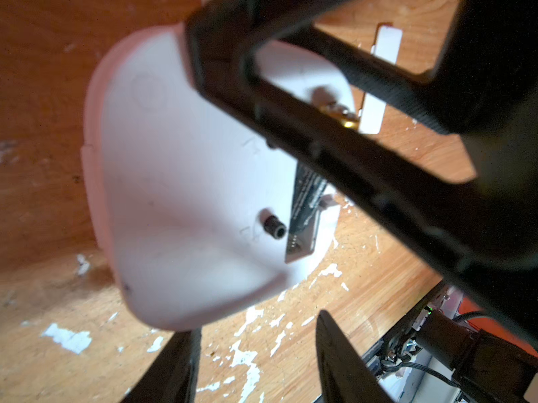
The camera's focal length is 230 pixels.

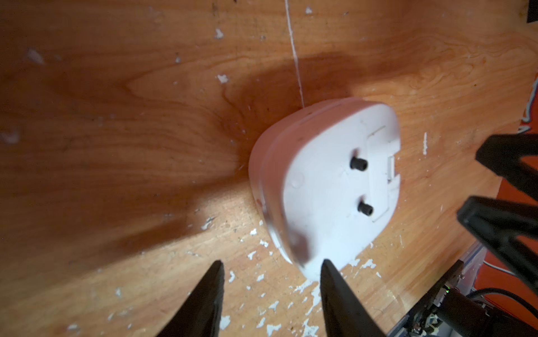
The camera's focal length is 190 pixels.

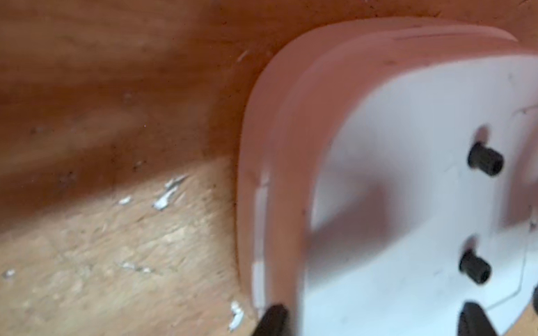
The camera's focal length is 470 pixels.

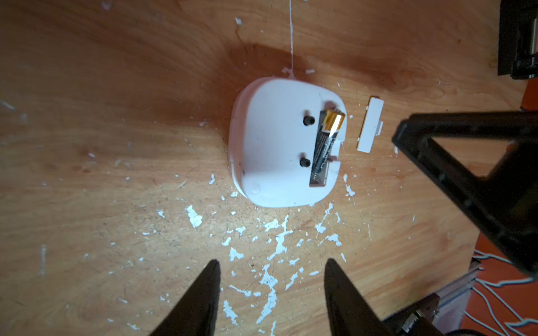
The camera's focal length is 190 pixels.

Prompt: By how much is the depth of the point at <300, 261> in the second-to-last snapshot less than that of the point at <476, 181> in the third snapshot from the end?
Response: 9.3 in

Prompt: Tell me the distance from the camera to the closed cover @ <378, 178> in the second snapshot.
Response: 4.5 in

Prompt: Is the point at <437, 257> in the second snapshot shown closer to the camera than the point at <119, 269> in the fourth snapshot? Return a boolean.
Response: false

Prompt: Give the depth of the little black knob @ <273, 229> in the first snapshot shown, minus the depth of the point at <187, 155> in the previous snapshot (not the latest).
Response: -1.8 in

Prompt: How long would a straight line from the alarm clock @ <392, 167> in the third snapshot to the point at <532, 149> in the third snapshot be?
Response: 2.0 in

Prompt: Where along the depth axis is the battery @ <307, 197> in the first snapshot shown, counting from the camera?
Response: 3.1 in

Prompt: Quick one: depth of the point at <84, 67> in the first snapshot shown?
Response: 2.6 in

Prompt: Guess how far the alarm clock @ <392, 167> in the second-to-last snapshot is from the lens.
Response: 3.9 in

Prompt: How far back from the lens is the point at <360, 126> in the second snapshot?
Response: 3.8 in

